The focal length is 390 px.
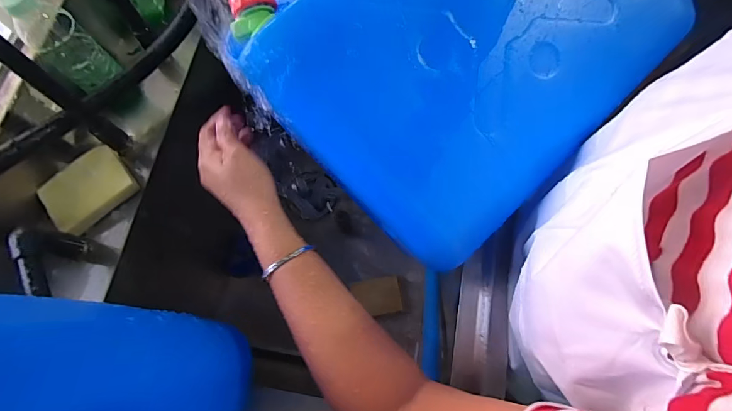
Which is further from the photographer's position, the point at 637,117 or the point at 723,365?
the point at 637,117

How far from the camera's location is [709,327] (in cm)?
16.5

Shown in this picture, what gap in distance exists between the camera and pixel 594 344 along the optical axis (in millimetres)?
211

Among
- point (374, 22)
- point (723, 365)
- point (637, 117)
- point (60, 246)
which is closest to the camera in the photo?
point (723, 365)

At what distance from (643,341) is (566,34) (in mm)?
275

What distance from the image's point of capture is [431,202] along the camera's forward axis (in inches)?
13.36

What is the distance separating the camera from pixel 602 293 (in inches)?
7.91

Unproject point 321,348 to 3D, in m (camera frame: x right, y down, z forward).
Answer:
(-0.037, 0.117, 0.317)

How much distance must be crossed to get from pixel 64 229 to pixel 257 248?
29.5 centimetres

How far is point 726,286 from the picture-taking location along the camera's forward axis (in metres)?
0.165

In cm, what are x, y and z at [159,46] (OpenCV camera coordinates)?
(-26.1, -20.1, 48.9)

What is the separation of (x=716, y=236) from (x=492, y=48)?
224 millimetres

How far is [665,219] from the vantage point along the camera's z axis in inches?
8.46

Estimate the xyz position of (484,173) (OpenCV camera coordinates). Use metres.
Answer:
(0.105, -0.029, 0.343)

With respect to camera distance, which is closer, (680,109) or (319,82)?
(680,109)

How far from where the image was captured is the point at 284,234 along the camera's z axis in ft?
1.170

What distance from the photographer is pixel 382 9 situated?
0.326m

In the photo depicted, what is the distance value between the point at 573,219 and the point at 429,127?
0.134 m

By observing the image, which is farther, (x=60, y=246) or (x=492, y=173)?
(x=60, y=246)

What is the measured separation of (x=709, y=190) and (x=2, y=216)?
2.294 ft

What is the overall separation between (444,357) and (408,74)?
392 mm

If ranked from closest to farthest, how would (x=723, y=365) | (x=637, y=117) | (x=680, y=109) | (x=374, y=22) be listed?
(x=723, y=365) < (x=680, y=109) < (x=637, y=117) < (x=374, y=22)

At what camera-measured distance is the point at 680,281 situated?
18.6 centimetres
